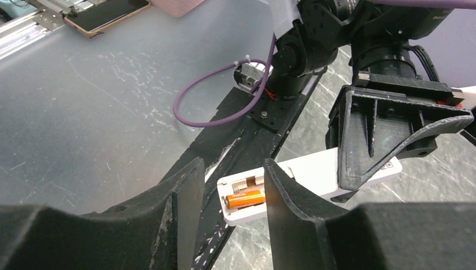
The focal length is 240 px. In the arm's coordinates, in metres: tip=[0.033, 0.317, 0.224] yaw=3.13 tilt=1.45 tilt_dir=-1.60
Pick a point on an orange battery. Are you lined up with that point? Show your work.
Orange battery: at (245, 199)
Going straight down, the gripper lands at: (226, 191)
Error right in the picture ≈ 0.014 m
Error up in the picture ≈ -0.008 m
Picture right, in the arm's axes = (cos(yaw), sin(yaw)) = (cos(3.13), sin(3.13)) = (-1.000, 0.012)
Picture up, in the arm's axes = (-sin(yaw), cos(yaw)) = (-0.012, -1.000)
Move = error right × picture right + error up × picture up = 0.014 × (-1.000, 0.012) + (-0.008) × (-0.012, -1.000) = (-0.014, 0.008) m
New position = tip + move = (0.033, 0.317) + (-0.014, 0.008) = (0.019, 0.325) m
Length of the move = √((-0.014)² + 0.008²) = 0.016 m
Lined up (within 0.02 m)? 0.016 < 0.02, so yes
